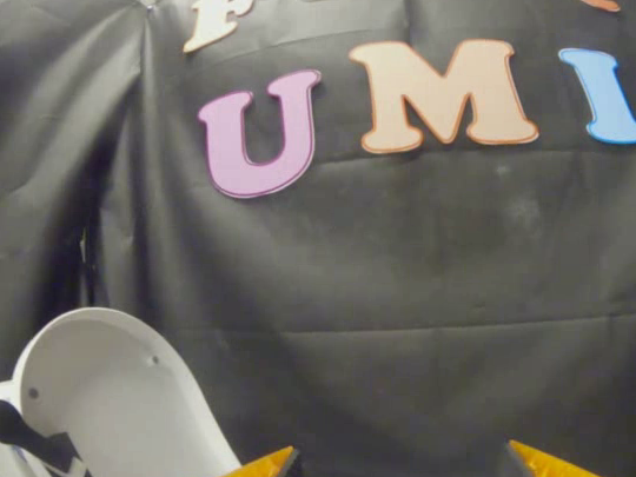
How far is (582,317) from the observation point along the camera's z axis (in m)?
0.58

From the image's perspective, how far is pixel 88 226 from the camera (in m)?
0.81

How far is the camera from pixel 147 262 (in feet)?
2.90

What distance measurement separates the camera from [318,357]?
73.6 centimetres

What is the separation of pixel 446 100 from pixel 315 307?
0.57 metres

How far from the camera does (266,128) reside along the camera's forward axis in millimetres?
888

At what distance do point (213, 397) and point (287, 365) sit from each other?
0.22 meters

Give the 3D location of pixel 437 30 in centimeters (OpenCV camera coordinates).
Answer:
(24.4, -59.9, 78.3)

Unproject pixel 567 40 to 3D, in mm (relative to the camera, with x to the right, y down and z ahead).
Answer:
(543, -601, 682)

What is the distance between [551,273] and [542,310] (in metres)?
0.08

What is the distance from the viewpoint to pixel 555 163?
664mm

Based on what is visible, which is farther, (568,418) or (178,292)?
(178,292)

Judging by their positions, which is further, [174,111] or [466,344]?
[174,111]

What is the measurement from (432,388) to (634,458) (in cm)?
53.1

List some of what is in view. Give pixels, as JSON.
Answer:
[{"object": "toilet lid", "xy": [114, 416]}]

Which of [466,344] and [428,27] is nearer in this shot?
[466,344]

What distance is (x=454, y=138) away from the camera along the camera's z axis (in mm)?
731

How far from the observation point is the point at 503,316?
0.64 metres
